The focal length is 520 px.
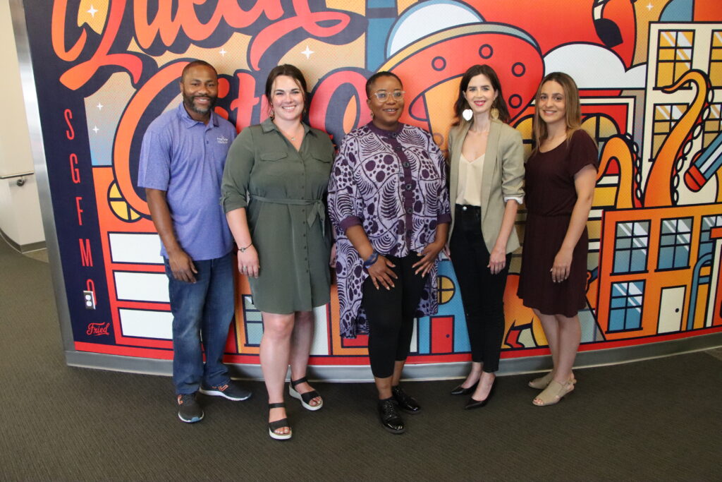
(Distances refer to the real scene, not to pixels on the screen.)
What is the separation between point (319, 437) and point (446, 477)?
0.64 m

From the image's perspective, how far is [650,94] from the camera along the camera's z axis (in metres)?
2.91

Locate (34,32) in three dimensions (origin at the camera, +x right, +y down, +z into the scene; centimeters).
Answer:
(-180, -115, 286)

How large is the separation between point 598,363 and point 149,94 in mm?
3042

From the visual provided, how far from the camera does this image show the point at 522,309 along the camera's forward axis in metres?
3.03

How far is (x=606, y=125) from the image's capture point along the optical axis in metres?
2.89

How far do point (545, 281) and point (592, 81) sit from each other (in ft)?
3.79

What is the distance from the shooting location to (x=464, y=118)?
259 cm

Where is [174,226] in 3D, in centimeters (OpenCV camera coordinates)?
(-92, -7, 256)

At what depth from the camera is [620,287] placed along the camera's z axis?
10.1ft

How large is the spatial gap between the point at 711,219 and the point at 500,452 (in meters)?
2.02

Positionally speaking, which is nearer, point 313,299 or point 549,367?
point 313,299

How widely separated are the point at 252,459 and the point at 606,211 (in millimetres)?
2299

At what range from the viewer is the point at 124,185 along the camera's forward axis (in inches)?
116

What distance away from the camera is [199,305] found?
267 cm

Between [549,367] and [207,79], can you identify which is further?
[549,367]

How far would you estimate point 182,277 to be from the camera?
2543 millimetres

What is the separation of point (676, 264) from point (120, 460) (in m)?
3.22

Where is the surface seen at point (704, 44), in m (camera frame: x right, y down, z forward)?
(1.94, -1.11, 2.92)

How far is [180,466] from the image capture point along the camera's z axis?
2297 millimetres
